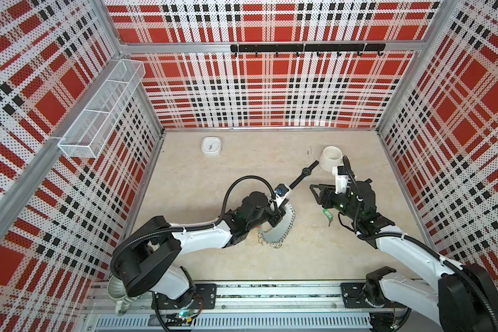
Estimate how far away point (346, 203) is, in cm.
72.7
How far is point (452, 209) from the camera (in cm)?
81.4
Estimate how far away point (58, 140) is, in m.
0.624
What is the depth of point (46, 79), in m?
0.628
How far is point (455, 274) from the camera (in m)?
0.439
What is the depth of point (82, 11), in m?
0.761
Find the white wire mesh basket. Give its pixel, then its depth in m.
(83, 139), 0.690 m
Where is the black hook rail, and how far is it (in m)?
(298, 48), 0.920 m
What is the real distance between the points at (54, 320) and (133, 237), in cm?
45.2
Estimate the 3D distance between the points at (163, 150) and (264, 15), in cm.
76.7
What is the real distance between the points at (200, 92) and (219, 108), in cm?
12.9
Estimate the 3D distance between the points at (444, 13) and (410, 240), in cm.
80.1
